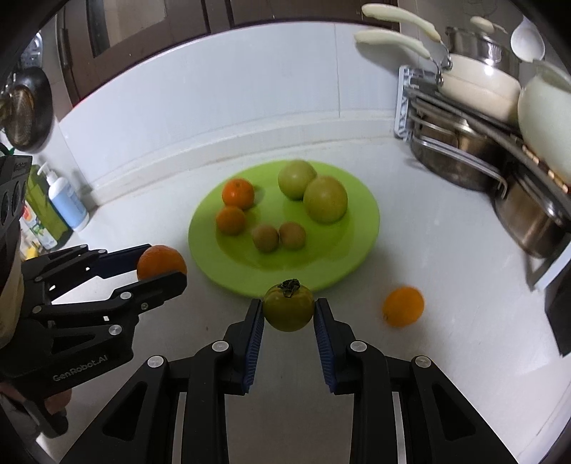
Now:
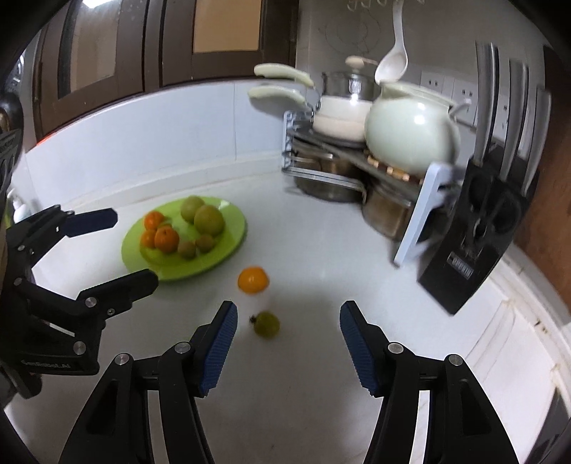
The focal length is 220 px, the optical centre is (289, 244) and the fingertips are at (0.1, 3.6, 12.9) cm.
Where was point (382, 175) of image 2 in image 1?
[543, 176]
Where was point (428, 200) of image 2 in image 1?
out of view
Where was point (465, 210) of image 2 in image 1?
out of view
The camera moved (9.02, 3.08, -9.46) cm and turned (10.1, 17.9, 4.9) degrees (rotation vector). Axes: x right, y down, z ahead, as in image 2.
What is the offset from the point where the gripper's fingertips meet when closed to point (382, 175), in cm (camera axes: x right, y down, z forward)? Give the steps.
Same point in image 1: (543, 176)
Lens distortion: too large to triangulate
Depth ≈ 28.6 cm
Right of the camera ≈ 13.4 cm
Down from the camera ≈ -10.0 cm
Offset = (right, down, depth) - fingertips = (13.4, -10.0, 28.6) - (0.1, 3.6, 12.9) = (13.3, -13.6, 15.7) cm
If I closed now, would that point be between the fingertips? no
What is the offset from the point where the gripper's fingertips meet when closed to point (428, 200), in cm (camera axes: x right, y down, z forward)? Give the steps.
Same point in image 1: out of view, so can't triangulate
Depth ≈ 22.6 cm
Right of the camera ≈ 17.1 cm
Down from the camera ≈ -5.4 cm
Offset = (right, down, depth) - fingertips = (17.1, -5.4, 22.6) - (0.1, 3.6, 12.9) = (17.0, -9.0, 9.7) cm
If I closed now, would that point be between the fingertips? no
